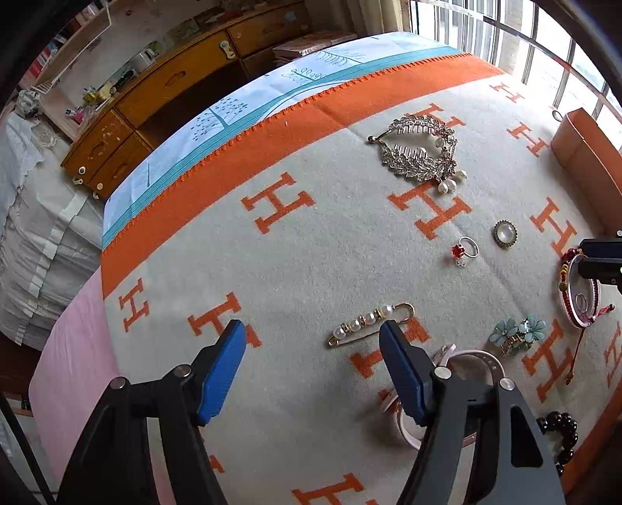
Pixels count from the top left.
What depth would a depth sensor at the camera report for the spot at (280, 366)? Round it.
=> 14cm
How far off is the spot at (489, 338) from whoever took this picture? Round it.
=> 11cm
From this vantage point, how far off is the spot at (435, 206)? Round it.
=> 15cm
